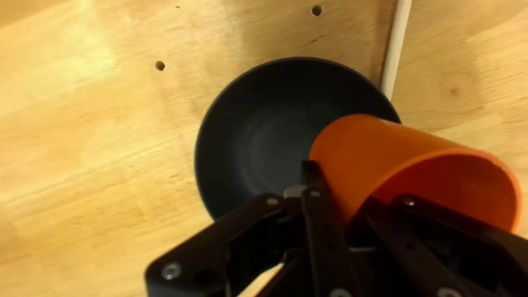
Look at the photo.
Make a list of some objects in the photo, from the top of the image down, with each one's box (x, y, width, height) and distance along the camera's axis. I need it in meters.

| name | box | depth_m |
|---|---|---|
| wooden stick | [380, 0, 32, 101] | 0.271 |
| black bowl | [195, 57, 205, 162] | 0.293 |

